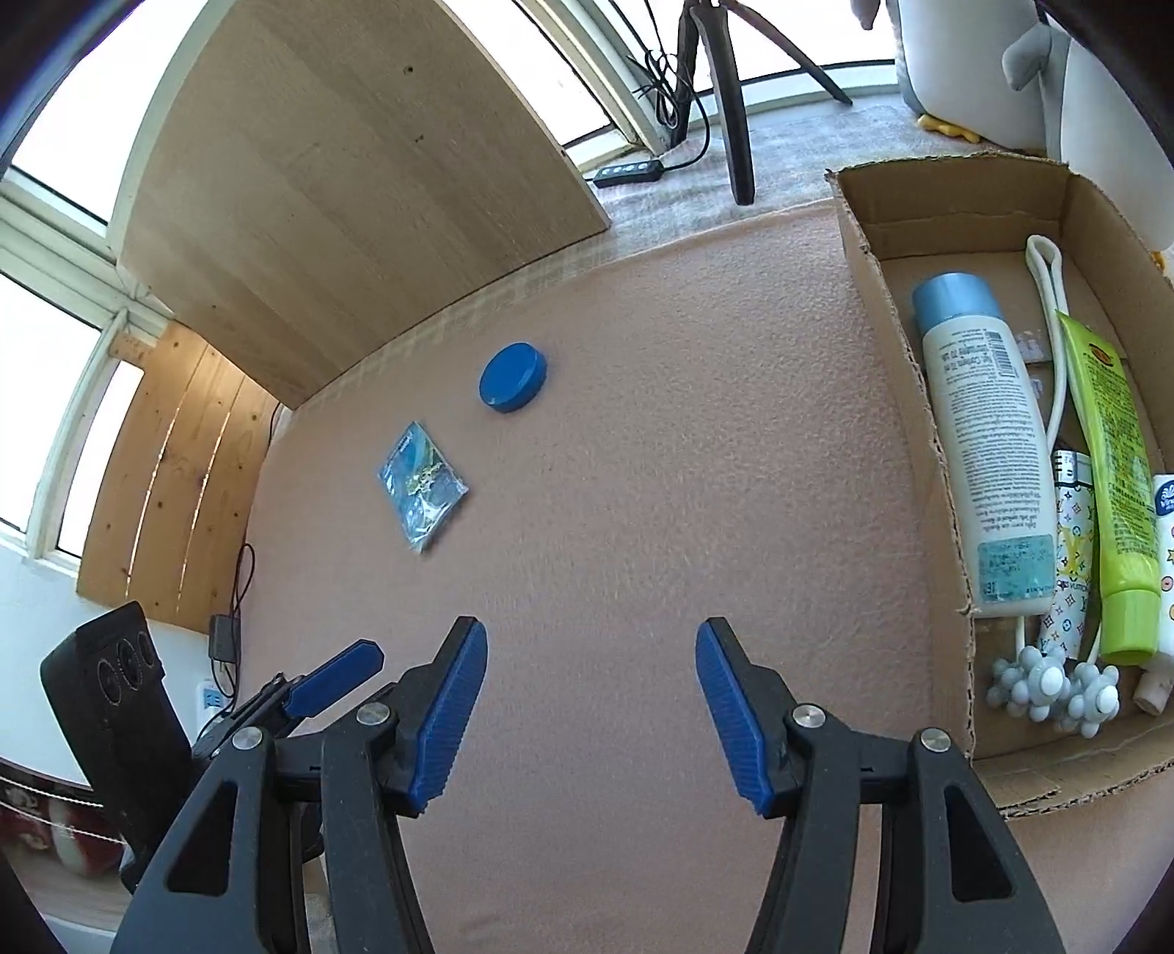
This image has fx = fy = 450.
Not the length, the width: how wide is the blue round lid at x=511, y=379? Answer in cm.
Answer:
Around 4.9 cm.
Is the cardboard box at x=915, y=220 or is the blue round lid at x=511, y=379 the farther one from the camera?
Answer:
The blue round lid.
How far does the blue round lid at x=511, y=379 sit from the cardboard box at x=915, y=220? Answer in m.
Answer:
Around 0.262 m.
